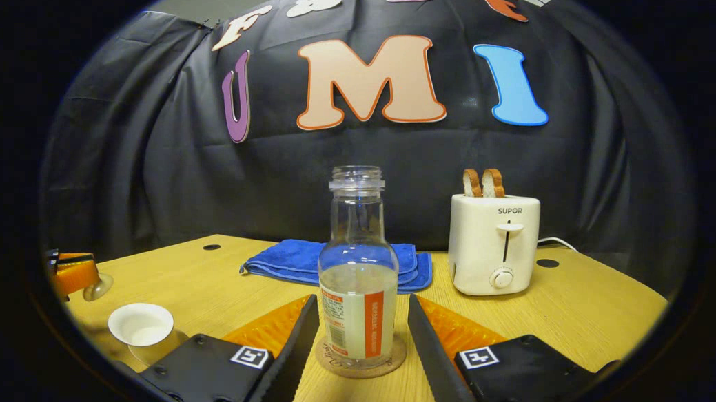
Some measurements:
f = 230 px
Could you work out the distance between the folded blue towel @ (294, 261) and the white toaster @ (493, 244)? It's about 14.6 inches.
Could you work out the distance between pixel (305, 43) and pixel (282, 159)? It's about 18.0 inches.
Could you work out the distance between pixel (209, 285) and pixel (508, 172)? It's about 28.5 inches.
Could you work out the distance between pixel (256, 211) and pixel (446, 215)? It's about 22.1 inches.
